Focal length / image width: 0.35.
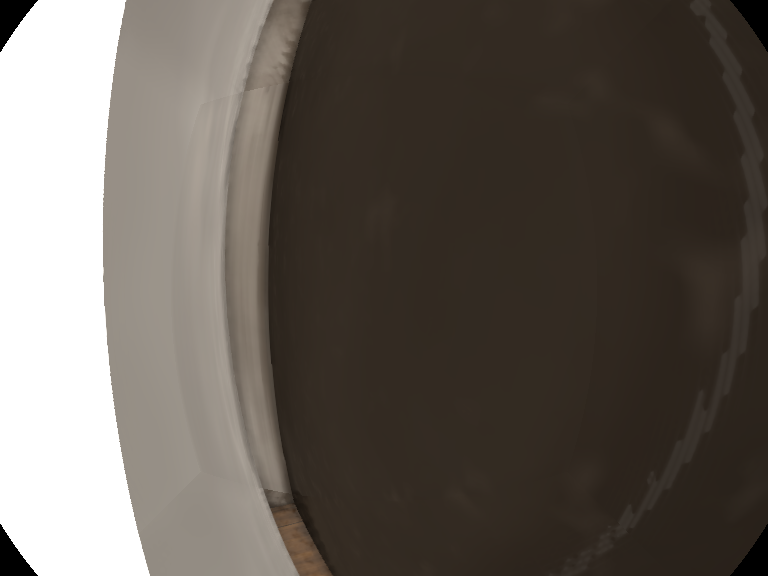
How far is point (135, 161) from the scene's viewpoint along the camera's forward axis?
13mm

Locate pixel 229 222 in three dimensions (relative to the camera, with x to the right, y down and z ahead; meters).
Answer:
(-0.494, -0.209, 0.754)

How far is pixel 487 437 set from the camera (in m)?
0.158

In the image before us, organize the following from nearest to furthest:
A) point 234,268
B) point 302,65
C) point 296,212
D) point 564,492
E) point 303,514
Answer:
point 564,492 < point 296,212 < point 302,65 < point 234,268 < point 303,514

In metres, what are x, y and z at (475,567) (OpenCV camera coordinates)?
(0.087, 0.265, 0.148)

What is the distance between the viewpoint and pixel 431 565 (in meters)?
0.199

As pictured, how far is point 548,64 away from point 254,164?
2.856 ft

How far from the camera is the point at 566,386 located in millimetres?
115

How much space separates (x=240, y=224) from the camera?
0.776m

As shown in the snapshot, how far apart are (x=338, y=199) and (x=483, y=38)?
0.856 ft

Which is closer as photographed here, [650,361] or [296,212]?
[650,361]

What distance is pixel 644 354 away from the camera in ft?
0.262

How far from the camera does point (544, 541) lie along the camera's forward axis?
0.104 m

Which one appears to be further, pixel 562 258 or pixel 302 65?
pixel 302 65

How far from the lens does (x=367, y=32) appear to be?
0.876 ft

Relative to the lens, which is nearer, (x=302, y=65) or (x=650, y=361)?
(x=650, y=361)

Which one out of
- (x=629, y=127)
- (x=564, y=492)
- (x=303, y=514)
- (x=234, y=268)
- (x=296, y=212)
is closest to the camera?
(x=629, y=127)

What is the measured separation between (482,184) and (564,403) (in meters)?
0.140

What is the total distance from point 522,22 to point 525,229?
0.150m

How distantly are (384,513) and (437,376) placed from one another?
26.0 centimetres

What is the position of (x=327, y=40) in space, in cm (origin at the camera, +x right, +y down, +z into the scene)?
(-12.2, -53.6, 40.6)

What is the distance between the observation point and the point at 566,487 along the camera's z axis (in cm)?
10.3

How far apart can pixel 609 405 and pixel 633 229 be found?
0.085 m
